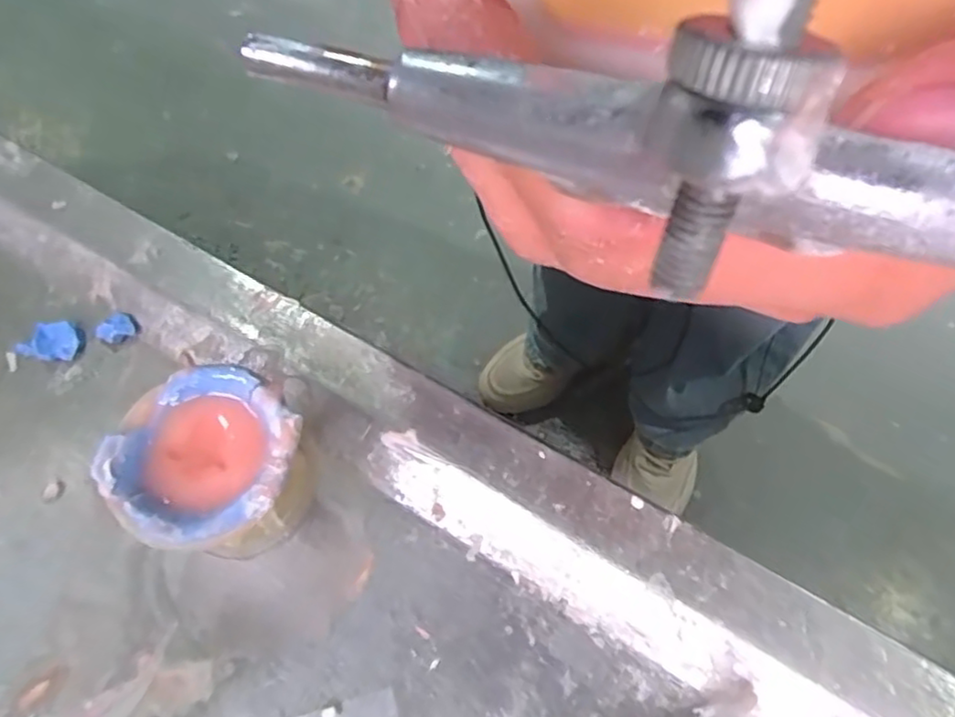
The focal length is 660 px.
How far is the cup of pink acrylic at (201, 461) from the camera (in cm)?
17.4
